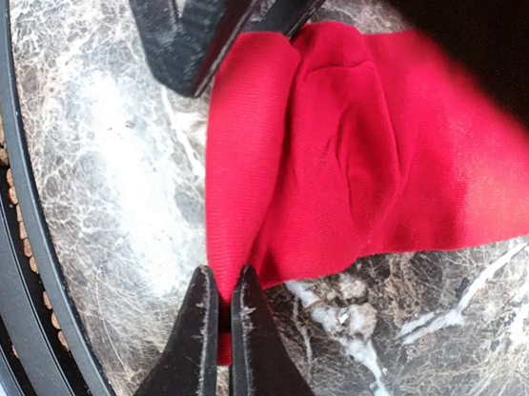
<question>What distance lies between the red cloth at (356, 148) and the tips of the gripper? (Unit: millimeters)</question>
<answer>Looks like 60 mm.</answer>
